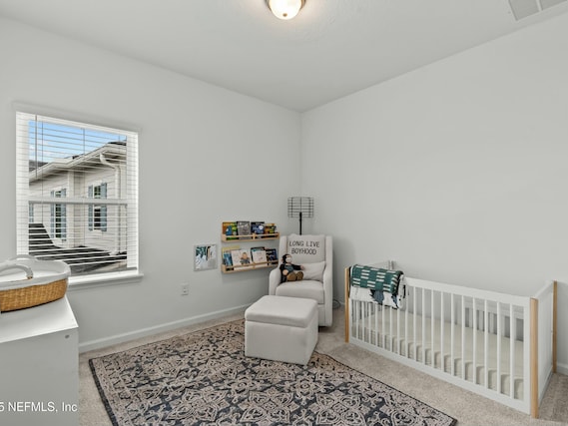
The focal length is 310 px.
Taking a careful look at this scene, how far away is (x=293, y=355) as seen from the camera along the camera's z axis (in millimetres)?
2380

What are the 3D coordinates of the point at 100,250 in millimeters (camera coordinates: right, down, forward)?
(-1647, 340, 2798)

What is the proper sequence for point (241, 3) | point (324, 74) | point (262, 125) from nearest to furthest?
point (241, 3) → point (324, 74) → point (262, 125)

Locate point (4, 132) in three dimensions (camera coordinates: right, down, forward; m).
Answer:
(-2.06, -0.60, 2.31)

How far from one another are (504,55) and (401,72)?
0.88 m

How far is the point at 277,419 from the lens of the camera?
1765mm

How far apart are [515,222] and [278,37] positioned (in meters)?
2.41

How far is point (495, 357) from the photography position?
2115mm

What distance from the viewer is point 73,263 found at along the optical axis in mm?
2661

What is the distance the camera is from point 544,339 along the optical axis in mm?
1989

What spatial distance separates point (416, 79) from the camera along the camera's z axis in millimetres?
3045

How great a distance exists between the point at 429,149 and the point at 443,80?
2.06 feet

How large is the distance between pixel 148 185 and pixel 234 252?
1.20 m

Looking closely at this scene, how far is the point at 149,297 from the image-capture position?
2993mm

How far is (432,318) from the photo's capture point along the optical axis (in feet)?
7.51

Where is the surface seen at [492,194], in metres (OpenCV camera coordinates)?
(1.74, -0.16, 2.55)

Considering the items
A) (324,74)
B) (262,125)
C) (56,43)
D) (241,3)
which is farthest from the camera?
(262,125)

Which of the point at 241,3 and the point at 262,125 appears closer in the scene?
the point at 241,3

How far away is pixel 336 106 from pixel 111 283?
3140 mm

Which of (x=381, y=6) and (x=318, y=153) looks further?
(x=318, y=153)

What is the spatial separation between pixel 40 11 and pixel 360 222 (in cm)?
336

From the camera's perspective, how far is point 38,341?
1.17m
